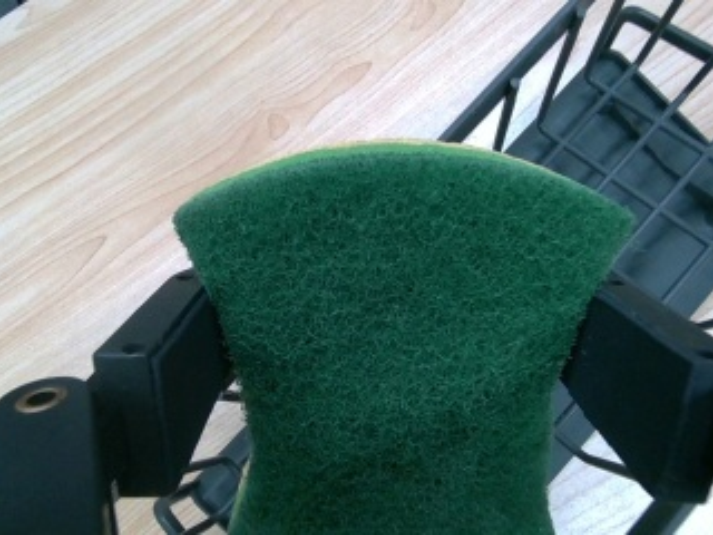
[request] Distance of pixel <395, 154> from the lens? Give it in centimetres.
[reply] ~6.7cm
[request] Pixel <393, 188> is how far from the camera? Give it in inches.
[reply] ~2.7in
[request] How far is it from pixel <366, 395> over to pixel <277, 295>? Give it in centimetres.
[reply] ~2.0cm
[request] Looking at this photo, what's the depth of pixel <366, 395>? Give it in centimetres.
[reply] ~7.4cm
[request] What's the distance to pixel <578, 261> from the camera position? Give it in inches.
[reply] ~2.8in
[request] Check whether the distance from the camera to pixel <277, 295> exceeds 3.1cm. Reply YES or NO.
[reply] YES
